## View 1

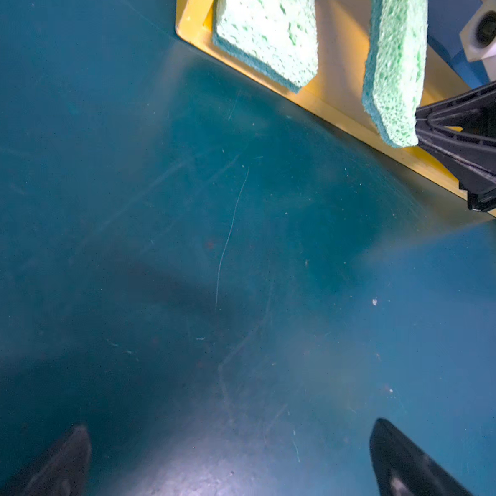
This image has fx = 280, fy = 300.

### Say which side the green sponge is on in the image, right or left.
right

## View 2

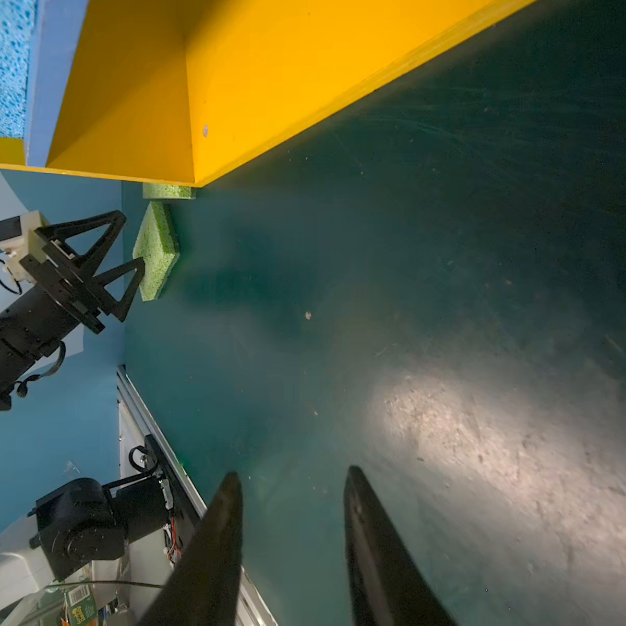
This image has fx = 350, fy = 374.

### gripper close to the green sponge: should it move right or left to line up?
left

